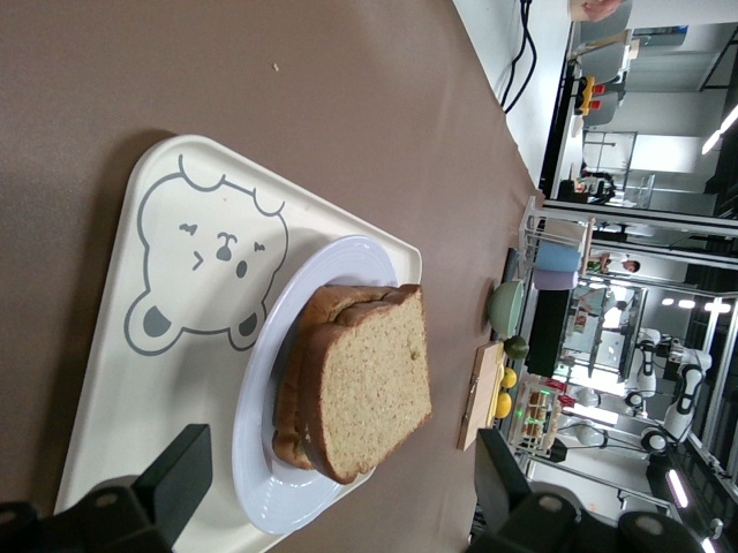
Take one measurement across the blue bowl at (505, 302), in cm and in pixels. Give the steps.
Real span ≈ 11.7 cm
Edge pixels: (500, 334), (508, 281)
Span in the image = √((508 − 500)² + (334 − 281)²) = 54 px
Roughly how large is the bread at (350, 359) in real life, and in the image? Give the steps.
Real span ≈ 12.7 cm
Edge pixels: (348, 288), (354, 479)
Span in the image = √((354 − 348)² + (479 − 288)²) = 191 px
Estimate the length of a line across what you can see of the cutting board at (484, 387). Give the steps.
Real span ≈ 24.7 cm
Edge pixels: (473, 441), (494, 342)
Span in the image = √((494 − 473)² + (441 − 342)²) = 101 px
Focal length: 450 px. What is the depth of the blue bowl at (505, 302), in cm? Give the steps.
Depth = focal length × real span / span in the image = 450 × 11.7 / 54 = 97.5 cm
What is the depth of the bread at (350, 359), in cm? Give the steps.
Depth = focal length × real span / span in the image = 450 × 12.7 / 191 = 29.9 cm
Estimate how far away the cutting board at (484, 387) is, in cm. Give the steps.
Depth = focal length × real span / span in the image = 450 × 24.7 / 101 = 110.0 cm
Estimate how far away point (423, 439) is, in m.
0.727
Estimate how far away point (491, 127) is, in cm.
74.4
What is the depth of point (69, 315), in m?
0.188
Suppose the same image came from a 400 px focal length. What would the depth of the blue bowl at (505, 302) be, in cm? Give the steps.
Depth = focal length × real span / span in the image = 400 × 11.7 / 54 = 86.7 cm
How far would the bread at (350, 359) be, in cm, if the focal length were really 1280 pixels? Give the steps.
Depth = focal length × real span / span in the image = 1280 × 12.7 / 191 = 85.1 cm
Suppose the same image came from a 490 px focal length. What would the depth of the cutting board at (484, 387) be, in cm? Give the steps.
Depth = focal length × real span / span in the image = 490 × 24.7 / 101 = 119.8 cm
